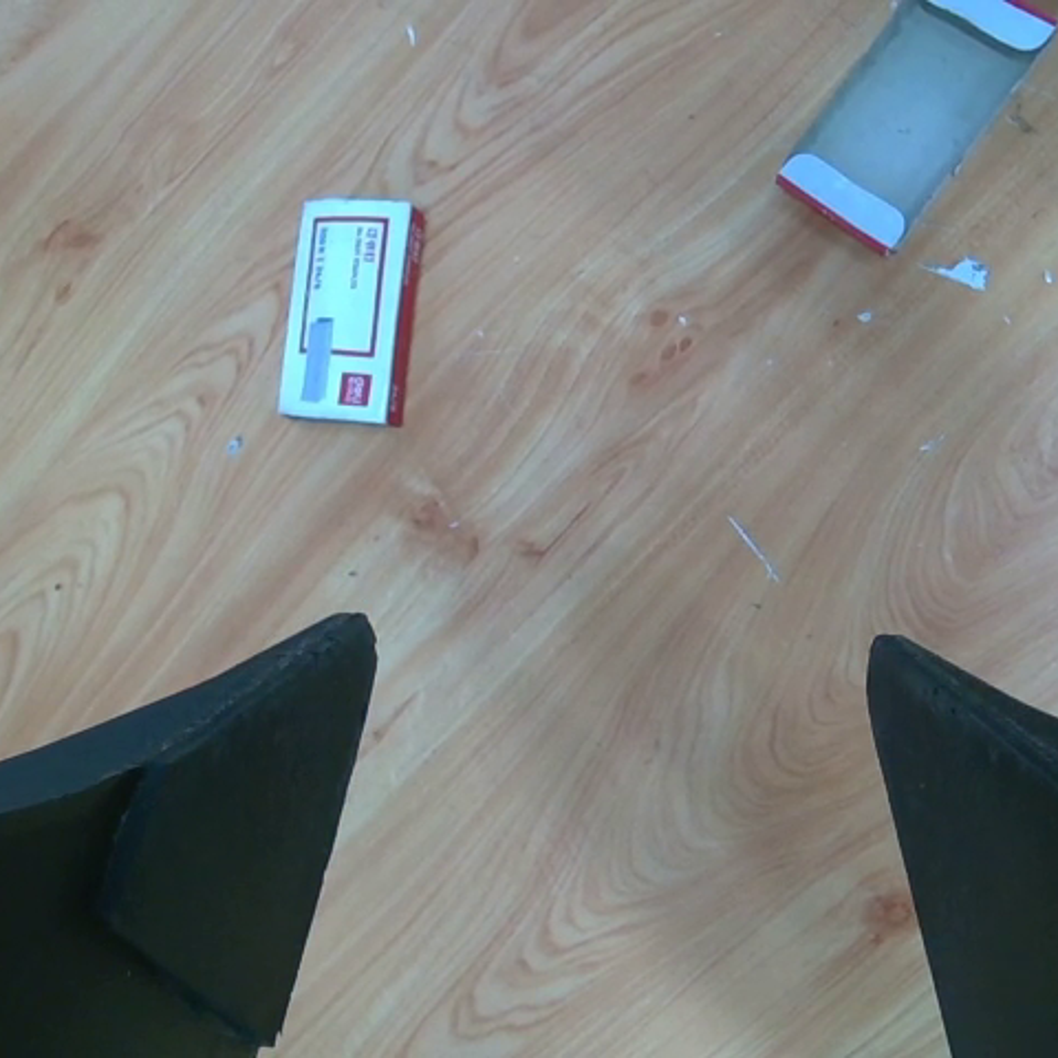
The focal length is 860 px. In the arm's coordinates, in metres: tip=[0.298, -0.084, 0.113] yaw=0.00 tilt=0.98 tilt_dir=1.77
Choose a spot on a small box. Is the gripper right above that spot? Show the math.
Small box: at (358, 247)
Where the gripper would land: (717, 629)
Gap right in the image ≈ -0.109 m
Gap up in the image ≈ 0.114 m
Image right, in the arm's axes = (cos(yaw), sin(yaw)) = (cos(0.00), sin(0.00)) = (1.000, 0.000)
Image up, in the arm's axes = (-sin(yaw), cos(yaw)) = (0.000, 1.000)
Move = gap right · image right + gap up · image up = -0.109 · (1.000, 0.000) + 0.114 · (0.000, 1.000) = (-0.109, 0.114) m
Goal = tip + move = (0.298, -0.084) + (-0.109, 0.114) = (0.189, 0.030) m
Length of the move = √((-0.109)² + 0.114²) = 0.158 m
Lined up (within 0.02 m)? 0.158 ≥ 0.02, so no
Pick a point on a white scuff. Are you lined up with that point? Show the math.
White scuff: at (970, 270)
Where the gripper would land: (717, 629)
Gap right in the image ≈ 0.068 m
Gap up in the image ≈ 0.099 m
Image right, in the arm's axes = (cos(yaw), sin(yaw)) = (cos(0.00), sin(0.00)) = (1.000, 0.000)
Image up, in the arm's axes = (-sin(yaw), cos(yaw)) = (0.000, 1.000)
Move = gap right · image right + gap up · image up = 0.068 · (1.000, 0.000) + 0.099 · (0.000, 1.000) = (0.068, 0.099) m
Goal = tip + move = (0.298, -0.084) + (0.068, 0.099) = (0.366, 0.015) m
Length of the move = √(0.068² + 0.099²) = 0.120 m
Lined up (within 0.02 m)? 0.120 ≥ 0.02, so no
